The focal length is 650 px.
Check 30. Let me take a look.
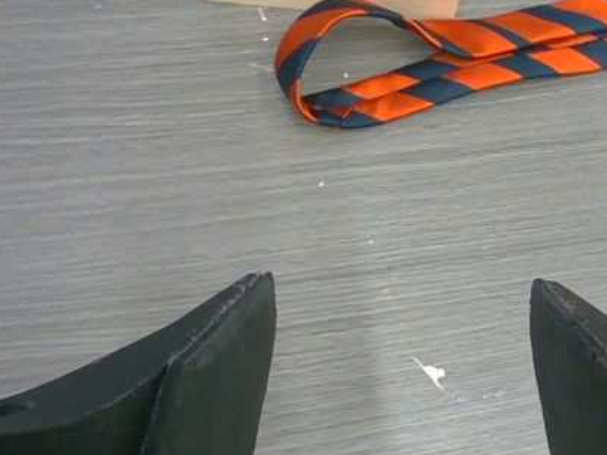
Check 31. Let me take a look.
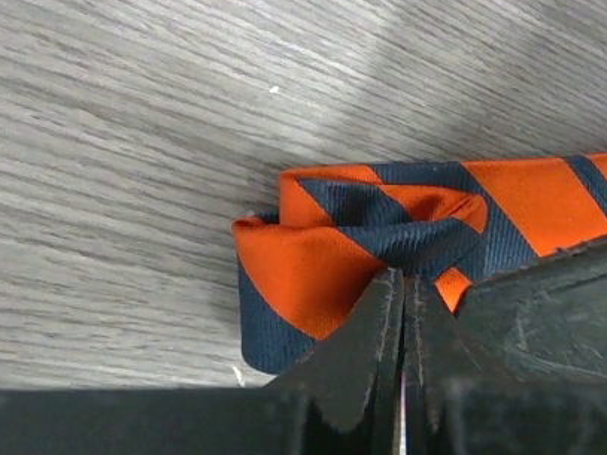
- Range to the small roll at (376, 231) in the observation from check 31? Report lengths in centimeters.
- Relative to the camera, the small roll at (376, 231) in the observation from check 31 sits at a depth of 15.0 centimetres.
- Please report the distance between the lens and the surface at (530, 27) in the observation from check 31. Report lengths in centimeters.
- Looking through the camera, the surface at (530, 27) in the observation from check 31 is about 16.7 centimetres away.
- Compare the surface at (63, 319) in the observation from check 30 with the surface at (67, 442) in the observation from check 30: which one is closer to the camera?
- Of the surface at (67, 442) in the observation from check 30 and the surface at (63, 319) in the observation from check 30, the one nearer the lens is the surface at (67, 442) in the observation from check 30.
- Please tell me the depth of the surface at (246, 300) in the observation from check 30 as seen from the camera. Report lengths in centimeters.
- The surface at (246, 300) in the observation from check 30 has a depth from the camera of 12.9 centimetres.
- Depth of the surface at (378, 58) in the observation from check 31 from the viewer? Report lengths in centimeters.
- The photo places the surface at (378, 58) in the observation from check 31 at a depth of 15.7 centimetres.
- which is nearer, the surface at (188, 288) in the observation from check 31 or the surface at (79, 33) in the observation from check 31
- Measured from the camera, the closer of the surface at (188, 288) in the observation from check 31 and the surface at (79, 33) in the observation from check 31 is the surface at (79, 33) in the observation from check 31.
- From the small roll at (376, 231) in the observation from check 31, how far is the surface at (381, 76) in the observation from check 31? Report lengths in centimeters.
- The segment joining the small roll at (376, 231) in the observation from check 31 and the surface at (381, 76) in the observation from check 31 has a length of 3.9 centimetres.
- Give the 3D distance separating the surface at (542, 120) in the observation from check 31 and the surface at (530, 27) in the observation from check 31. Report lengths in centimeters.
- The surface at (542, 120) in the observation from check 31 and the surface at (530, 27) in the observation from check 31 sit about 2.6 centimetres from each other.
